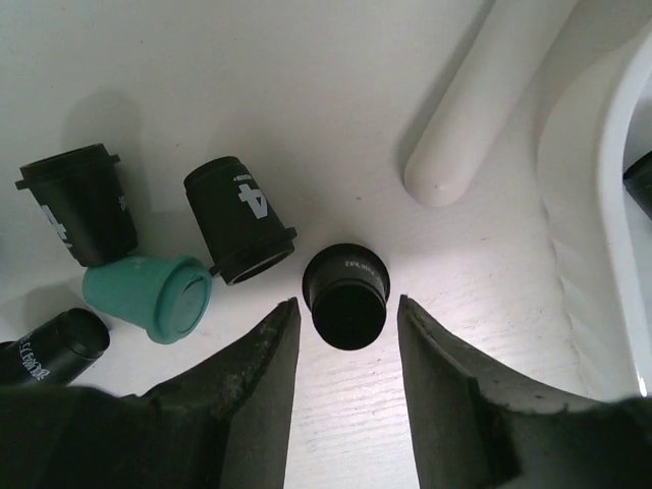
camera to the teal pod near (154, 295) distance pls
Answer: 15cm
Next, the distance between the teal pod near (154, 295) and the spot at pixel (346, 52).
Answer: 12cm
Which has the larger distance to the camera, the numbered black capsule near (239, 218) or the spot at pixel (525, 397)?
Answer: The numbered black capsule near (239, 218)
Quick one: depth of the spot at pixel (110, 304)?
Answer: 15cm
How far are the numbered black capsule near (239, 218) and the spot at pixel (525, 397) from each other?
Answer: 11cm
